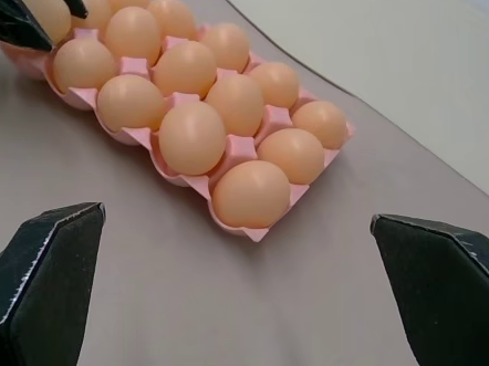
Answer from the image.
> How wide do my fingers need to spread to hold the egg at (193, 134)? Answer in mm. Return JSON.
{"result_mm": 38}
